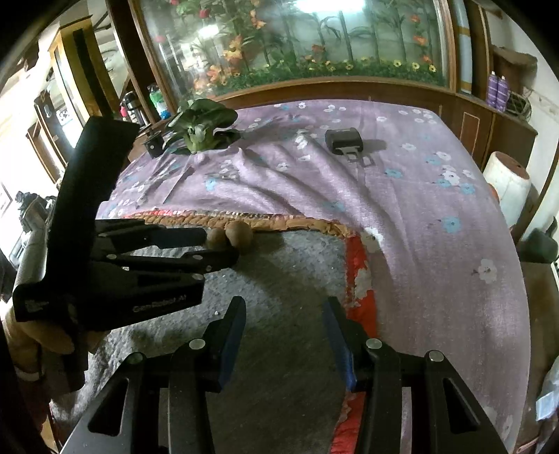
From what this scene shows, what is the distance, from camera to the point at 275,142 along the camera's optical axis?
35.5 centimetres

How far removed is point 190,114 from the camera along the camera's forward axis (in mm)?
340

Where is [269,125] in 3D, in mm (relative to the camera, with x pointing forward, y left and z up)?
(433, 23, 223)

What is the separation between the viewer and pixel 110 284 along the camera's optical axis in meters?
0.078

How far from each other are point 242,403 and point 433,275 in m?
0.169

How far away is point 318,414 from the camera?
89mm

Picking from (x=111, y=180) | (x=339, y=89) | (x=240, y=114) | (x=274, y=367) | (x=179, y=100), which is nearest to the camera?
(x=111, y=180)

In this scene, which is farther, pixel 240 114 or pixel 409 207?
pixel 240 114

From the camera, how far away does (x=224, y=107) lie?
354mm

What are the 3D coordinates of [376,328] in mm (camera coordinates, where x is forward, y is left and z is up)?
(117, -63, -64)

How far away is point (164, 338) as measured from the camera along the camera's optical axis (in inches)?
5.75

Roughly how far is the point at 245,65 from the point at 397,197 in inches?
51.67

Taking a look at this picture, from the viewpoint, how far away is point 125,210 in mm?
339

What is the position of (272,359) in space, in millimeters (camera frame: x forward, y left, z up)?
(121, 5, -85)

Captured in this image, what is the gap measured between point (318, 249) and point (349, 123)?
31.2cm

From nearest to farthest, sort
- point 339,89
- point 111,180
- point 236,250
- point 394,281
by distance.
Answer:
1. point 111,180
2. point 394,281
3. point 236,250
4. point 339,89

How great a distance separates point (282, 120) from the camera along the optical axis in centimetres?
44.1

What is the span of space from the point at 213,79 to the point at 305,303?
146.3cm

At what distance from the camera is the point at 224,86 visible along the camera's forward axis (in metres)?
1.130

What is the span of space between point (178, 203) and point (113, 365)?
22.6 centimetres

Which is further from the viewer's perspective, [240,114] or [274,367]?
[240,114]

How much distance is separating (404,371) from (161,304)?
0.379ft

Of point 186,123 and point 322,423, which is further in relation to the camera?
point 186,123
